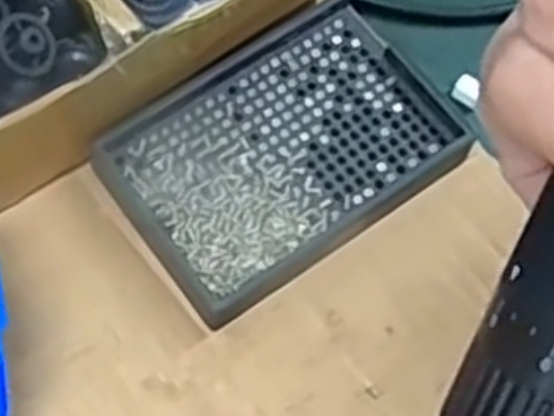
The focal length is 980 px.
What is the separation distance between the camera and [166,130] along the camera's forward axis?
41.4 centimetres

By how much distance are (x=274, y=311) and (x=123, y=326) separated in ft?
0.203

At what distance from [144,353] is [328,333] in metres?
0.075

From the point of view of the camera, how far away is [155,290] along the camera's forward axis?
0.402 metres

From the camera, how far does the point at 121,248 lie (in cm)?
40.8

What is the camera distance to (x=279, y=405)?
1.287 ft

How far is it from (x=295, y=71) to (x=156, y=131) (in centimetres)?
6.8

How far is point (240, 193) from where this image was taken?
40.7cm

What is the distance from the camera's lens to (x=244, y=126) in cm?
42.1

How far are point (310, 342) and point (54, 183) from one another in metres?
0.127

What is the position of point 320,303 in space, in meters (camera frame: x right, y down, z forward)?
(0.017, 0.039, 0.409)

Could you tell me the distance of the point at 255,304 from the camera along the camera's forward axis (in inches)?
15.64

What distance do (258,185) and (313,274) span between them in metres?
0.044

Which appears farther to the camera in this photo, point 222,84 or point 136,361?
point 222,84

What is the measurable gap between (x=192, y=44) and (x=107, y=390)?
15.1 centimetres

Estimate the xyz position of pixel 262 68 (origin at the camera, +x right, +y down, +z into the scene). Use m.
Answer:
(-0.007, -0.061, 0.433)

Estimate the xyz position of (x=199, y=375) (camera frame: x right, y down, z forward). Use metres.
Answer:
(-0.031, 0.067, 0.389)

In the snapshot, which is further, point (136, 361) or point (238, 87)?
point (238, 87)

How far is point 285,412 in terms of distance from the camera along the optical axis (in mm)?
392

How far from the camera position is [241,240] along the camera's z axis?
0.396 meters

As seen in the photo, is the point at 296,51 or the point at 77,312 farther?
the point at 296,51
